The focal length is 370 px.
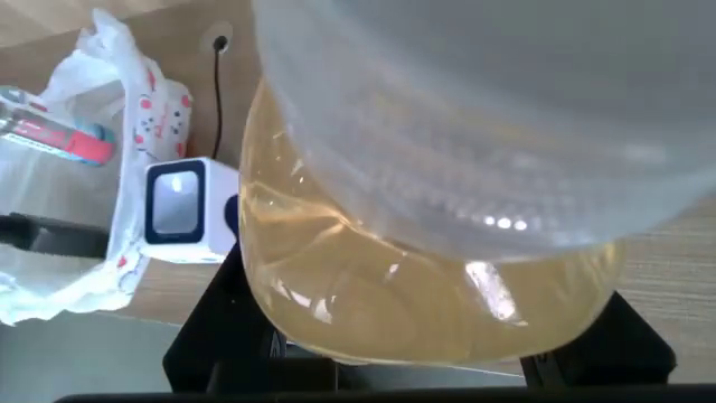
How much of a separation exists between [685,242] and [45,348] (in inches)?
64.94

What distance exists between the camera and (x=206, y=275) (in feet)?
1.47

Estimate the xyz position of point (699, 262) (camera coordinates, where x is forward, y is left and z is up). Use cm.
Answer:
(28.7, -27.2, -5.1)

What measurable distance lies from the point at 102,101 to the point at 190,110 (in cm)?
14.3

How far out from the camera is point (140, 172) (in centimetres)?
41.7

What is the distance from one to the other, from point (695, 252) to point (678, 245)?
0.037 feet

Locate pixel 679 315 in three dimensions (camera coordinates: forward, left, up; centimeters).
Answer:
(28.5, -25.4, -9.1)

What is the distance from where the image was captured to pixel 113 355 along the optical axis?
3.668 feet

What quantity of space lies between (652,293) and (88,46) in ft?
2.12

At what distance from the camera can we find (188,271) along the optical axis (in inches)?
18.02

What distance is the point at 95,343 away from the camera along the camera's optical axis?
3.765ft

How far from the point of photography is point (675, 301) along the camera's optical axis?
0.29 metres

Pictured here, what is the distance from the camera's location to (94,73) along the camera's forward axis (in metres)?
0.47

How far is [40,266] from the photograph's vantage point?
0.43 metres

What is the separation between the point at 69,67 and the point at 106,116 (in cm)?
7.4

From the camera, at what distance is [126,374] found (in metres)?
1.09

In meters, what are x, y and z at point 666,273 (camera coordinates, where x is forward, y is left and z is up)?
(0.293, -0.251, -0.061)
